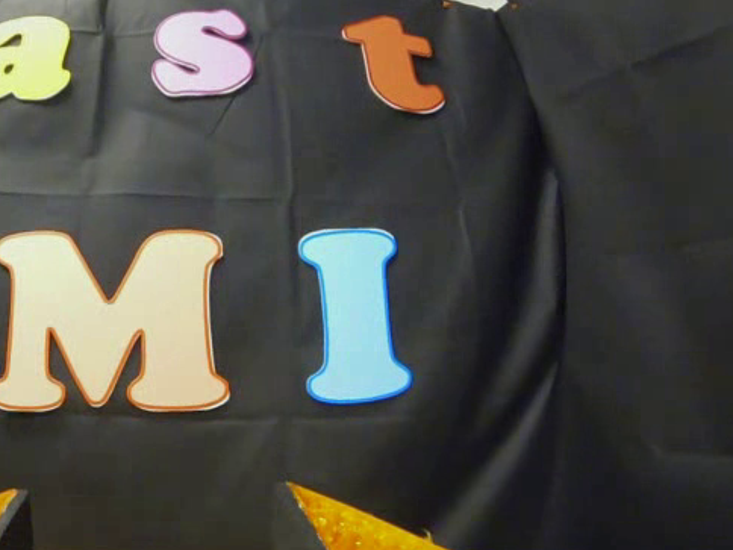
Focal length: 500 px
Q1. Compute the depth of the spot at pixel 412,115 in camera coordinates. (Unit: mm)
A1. 932 mm.

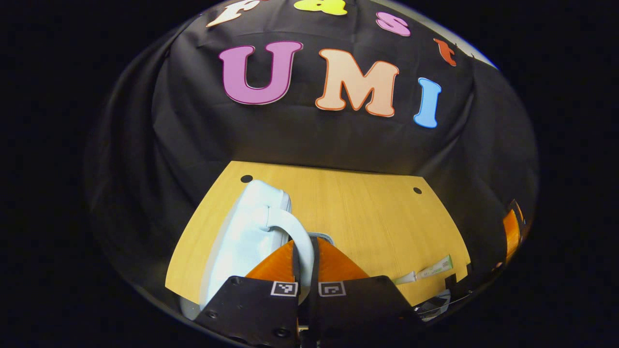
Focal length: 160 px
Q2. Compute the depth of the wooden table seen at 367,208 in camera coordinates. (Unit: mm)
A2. 547 mm.

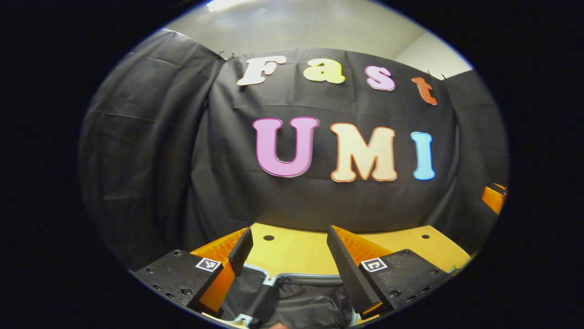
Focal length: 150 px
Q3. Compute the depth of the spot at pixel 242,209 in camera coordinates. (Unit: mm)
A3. 749 mm.

